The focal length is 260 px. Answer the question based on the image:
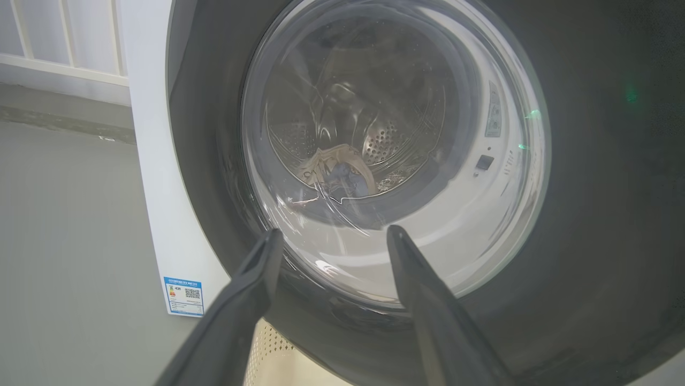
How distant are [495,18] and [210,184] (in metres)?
0.378

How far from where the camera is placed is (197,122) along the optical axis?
0.297 m

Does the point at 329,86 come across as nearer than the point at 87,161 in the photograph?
Yes

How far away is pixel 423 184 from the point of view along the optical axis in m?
0.416

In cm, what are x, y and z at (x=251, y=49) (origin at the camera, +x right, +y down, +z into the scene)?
(-9.9, -14.8, 27.9)

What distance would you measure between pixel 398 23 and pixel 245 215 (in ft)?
1.019

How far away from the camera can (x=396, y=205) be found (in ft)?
1.406

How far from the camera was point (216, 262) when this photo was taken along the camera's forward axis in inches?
17.54

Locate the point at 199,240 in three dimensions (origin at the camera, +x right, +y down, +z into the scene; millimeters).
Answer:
(-232, 88, 419)

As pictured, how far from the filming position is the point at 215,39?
10.15 inches

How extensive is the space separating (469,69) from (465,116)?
64mm

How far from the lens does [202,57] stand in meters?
0.263

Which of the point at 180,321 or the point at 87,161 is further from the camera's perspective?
the point at 87,161

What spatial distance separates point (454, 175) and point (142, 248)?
741mm

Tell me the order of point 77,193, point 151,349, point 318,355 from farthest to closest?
1. point 77,193
2. point 151,349
3. point 318,355

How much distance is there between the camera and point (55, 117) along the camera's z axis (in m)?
0.909

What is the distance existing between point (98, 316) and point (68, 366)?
98mm

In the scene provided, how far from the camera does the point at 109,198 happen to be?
2.526 feet

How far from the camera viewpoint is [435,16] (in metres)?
0.291

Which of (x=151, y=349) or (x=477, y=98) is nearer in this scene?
(x=477, y=98)

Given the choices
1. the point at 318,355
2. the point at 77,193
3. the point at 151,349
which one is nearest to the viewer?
the point at 318,355

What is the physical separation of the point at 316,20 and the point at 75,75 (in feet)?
3.891

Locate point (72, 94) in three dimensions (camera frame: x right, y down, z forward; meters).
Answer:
(-1.117, -0.382, 1.013)
